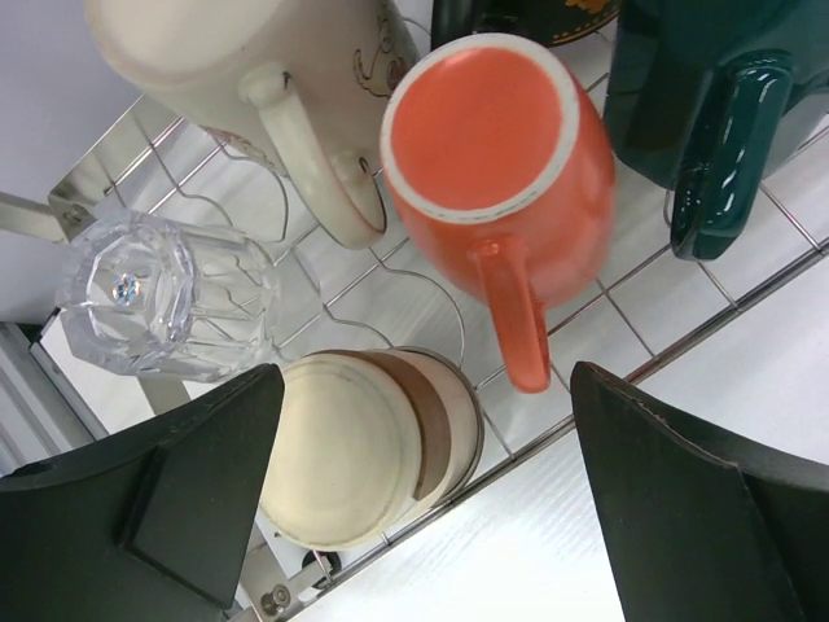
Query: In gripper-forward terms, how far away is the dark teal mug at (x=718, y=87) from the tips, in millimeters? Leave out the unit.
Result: 65
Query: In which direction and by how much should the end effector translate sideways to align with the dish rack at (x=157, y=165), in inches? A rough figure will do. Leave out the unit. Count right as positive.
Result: -7
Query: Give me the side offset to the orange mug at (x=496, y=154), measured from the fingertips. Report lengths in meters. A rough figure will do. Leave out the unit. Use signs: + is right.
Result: 0.02
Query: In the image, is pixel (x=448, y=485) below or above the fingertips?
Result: below
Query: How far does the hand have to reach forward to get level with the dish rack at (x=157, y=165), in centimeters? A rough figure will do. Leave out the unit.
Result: 21
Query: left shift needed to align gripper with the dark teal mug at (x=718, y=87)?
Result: no
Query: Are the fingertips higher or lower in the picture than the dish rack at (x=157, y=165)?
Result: lower
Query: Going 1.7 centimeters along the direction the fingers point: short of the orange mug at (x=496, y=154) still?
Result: yes
